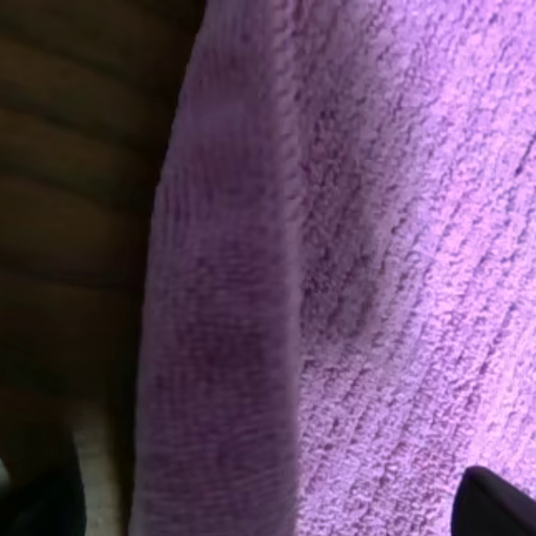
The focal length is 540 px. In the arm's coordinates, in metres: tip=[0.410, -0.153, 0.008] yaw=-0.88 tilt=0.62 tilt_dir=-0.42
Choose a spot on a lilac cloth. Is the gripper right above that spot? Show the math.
Lilac cloth: pixel (478, 177)
Where the gripper would land: (211, 453)
Offset right in the picture ≈ 0.071 m
Offset up in the picture ≈ 0.056 m
Picture right, in the arm's axes = (cos(yaw), sin(yaw)) = (cos(-0.88), sin(-0.88)) = (0.637, -0.771)
Picture up, in the arm's axes = (-sin(yaw), cos(yaw)) = (0.771, 0.637)
Move = offset right × picture right + offset up × picture up = 0.071 × (0.637, -0.771) + 0.056 × (0.771, 0.637) = (0.088, -0.019) m
Goal = tip + move = (0.410, -0.153) + (0.088, -0.019) = (0.498, -0.172) m
Distance to move = √(0.088² + (-0.019)²) = 0.090 m
Lined up (within 0.02 m)? 0.090 ≥ 0.02, so no
